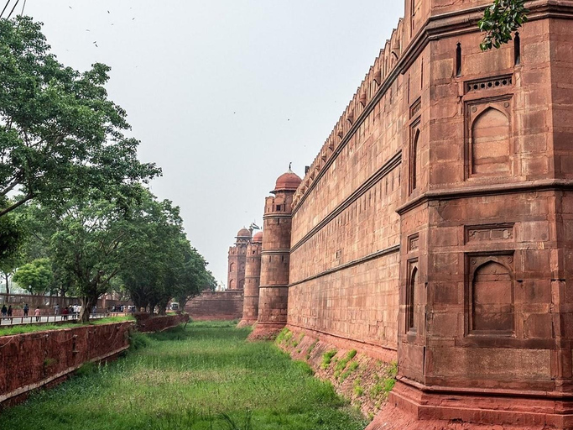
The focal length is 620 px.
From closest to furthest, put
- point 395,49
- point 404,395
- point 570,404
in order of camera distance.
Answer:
point 570,404
point 404,395
point 395,49

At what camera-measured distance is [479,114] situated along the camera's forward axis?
688 cm

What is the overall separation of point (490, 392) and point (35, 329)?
14.6 meters

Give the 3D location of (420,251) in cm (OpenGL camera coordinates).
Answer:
(152, -41, -706)

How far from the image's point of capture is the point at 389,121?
12867 millimetres

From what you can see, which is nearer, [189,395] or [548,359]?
[548,359]

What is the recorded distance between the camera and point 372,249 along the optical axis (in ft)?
45.9

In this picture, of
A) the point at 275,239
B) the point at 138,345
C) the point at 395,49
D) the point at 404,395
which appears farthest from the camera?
the point at 275,239

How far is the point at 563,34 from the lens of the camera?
6.57 meters

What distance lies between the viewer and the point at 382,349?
11.8 meters

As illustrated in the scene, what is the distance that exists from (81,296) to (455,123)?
944 inches

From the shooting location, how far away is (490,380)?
248 inches

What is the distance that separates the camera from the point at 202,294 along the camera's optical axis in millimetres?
64956

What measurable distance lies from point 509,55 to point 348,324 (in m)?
10.2

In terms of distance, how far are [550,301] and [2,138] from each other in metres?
11.2

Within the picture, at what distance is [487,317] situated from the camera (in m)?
6.50

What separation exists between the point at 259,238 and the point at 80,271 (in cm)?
2629

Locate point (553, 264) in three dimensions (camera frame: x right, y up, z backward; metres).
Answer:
(2.67, -0.49, -6.20)

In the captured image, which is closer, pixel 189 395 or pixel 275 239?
pixel 189 395

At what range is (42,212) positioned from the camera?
27183mm

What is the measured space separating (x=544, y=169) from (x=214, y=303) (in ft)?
196

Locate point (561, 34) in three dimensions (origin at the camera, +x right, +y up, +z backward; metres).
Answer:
(2.92, 1.92, -6.57)

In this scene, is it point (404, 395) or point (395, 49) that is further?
point (395, 49)
